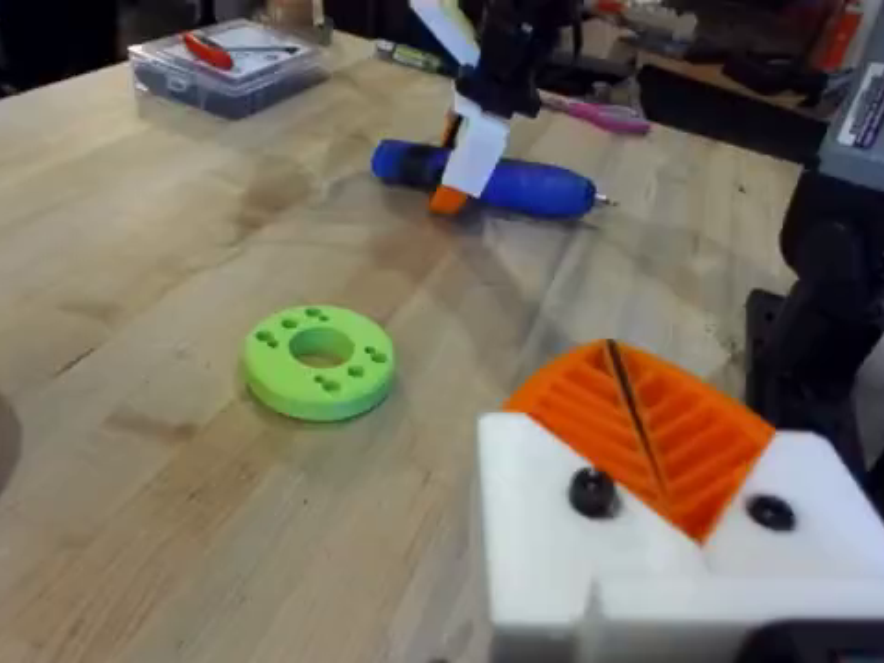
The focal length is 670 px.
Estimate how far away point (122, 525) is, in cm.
30.9
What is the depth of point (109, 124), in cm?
62.9
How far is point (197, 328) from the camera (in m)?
0.426
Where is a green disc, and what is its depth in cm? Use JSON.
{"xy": [317, 352], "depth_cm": 41.9}
